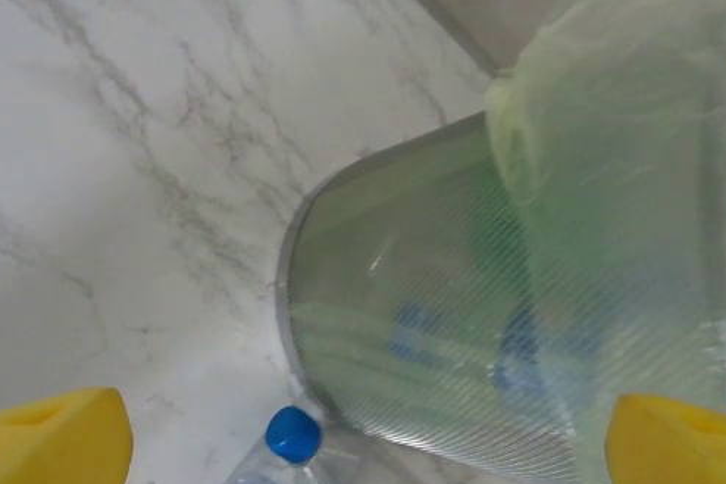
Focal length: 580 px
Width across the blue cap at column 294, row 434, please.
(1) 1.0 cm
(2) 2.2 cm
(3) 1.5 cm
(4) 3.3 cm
(4) 3.3 cm
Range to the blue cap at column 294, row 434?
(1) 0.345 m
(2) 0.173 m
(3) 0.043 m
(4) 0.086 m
(1) 0.345 m
